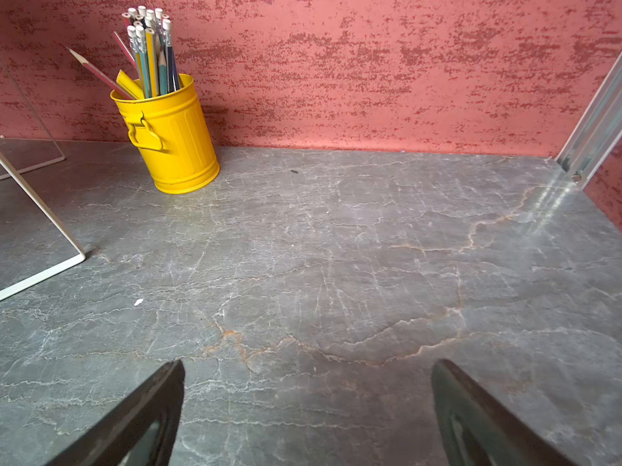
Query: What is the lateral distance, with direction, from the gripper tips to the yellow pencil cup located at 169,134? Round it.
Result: 16 cm to the left
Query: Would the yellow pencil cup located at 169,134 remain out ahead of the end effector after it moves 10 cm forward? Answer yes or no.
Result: yes
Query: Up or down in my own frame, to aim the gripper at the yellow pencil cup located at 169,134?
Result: up
